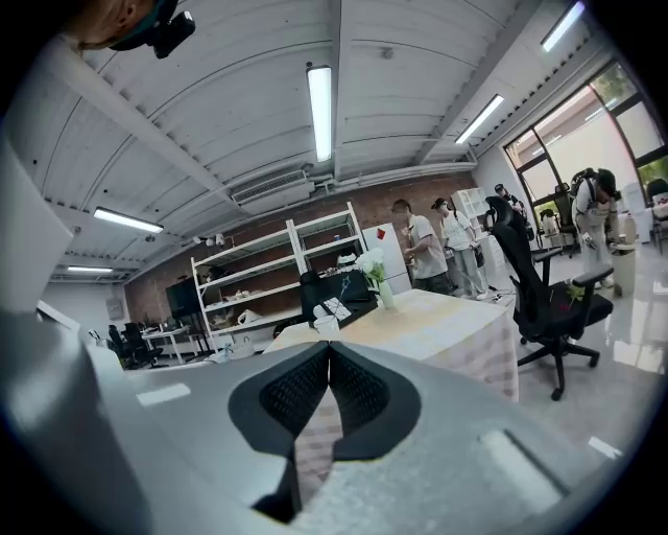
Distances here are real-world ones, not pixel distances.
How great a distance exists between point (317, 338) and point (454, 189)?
4404 mm

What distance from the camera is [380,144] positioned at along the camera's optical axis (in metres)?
2.266

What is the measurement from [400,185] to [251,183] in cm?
294.1

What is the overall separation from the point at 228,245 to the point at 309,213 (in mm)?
1631

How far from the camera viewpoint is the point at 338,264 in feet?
7.902

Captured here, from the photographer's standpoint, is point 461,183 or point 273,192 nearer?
point 273,192

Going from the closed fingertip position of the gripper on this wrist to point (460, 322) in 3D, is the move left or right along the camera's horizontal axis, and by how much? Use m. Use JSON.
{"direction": "right", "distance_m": 0.362}

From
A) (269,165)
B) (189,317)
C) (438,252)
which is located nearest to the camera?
(438,252)

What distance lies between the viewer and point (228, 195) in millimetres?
2205

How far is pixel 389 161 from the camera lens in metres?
2.822

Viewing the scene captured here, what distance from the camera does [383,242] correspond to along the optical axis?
7.649ft

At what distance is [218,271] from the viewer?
253.2cm

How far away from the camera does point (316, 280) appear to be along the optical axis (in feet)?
6.290

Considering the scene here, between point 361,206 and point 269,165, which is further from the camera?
point 361,206

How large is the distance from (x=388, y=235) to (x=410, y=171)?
1.657 metres

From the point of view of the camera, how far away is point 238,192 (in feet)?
7.110

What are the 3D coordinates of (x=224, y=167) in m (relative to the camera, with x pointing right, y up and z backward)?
(-1.516, 1.376, -1.797)

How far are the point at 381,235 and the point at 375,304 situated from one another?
1.788 metres

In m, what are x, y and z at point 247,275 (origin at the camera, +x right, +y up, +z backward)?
(-1.521, -0.210, -2.689)

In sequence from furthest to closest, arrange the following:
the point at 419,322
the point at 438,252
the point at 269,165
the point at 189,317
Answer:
the point at 189,317
the point at 269,165
the point at 438,252
the point at 419,322

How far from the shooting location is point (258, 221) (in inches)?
117.15

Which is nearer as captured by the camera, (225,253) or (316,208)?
(225,253)

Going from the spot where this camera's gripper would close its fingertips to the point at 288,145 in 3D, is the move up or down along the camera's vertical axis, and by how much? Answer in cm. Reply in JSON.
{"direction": "up", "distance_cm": 169.7}

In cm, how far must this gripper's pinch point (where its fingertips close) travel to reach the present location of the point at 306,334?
62.6

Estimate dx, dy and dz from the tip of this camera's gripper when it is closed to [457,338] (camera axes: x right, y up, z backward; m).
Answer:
(0.304, -0.121, -0.185)

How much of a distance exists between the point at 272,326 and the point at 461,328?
303.4 centimetres

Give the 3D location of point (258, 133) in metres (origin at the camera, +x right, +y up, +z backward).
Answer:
(-0.878, 1.582, -1.483)
